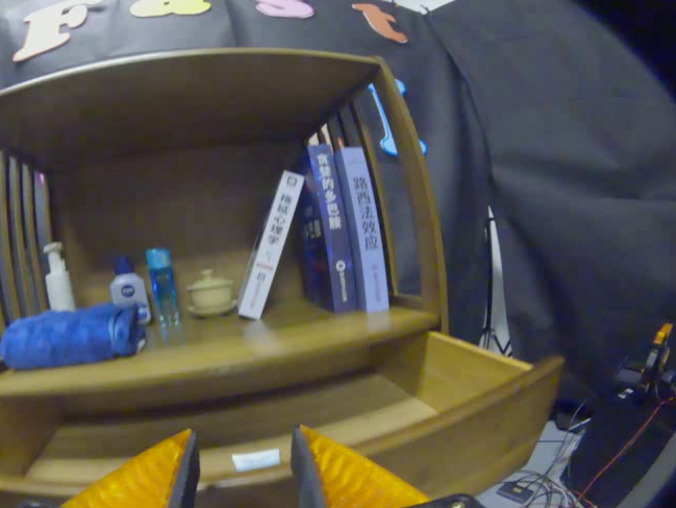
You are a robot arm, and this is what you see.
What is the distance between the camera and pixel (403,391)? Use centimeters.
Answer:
The depth is 40.3 cm.
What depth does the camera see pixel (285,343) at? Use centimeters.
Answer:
The depth is 33.5 cm.
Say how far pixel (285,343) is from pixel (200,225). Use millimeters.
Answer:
383 mm
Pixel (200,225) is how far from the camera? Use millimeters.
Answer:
I'd estimate 610 mm.
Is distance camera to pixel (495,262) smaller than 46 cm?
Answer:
no
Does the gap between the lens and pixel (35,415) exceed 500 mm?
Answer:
no
